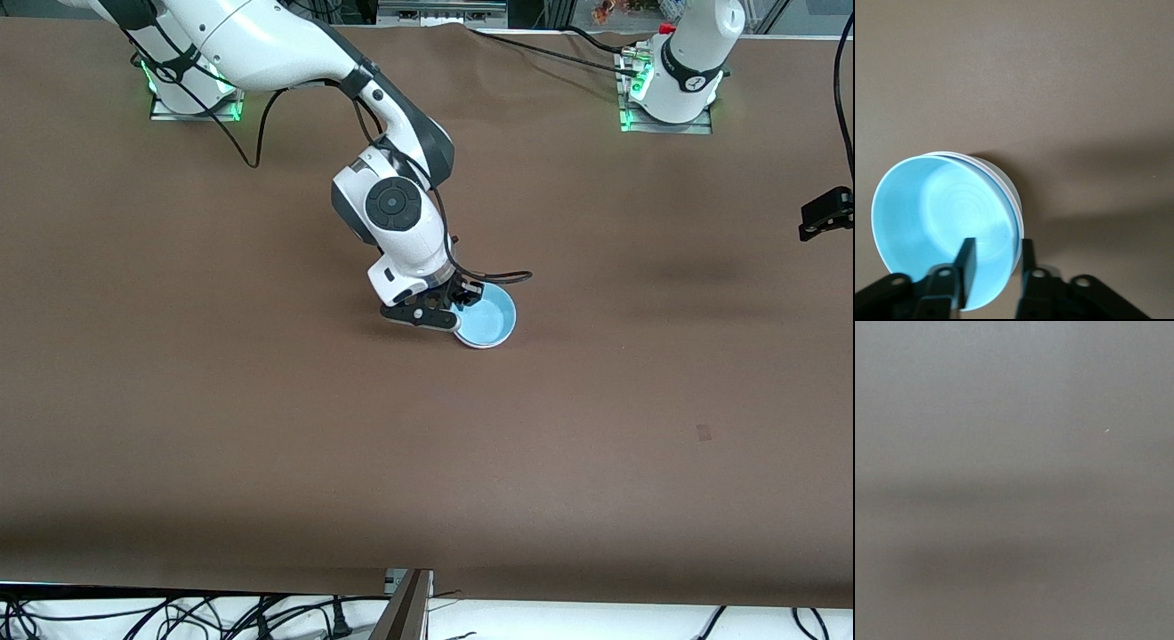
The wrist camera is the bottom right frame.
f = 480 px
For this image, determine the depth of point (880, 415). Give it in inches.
20.0
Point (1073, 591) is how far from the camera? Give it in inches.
22.4
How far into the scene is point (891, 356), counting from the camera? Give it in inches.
19.5
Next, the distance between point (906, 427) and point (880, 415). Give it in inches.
1.3
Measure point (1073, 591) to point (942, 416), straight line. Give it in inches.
10.1
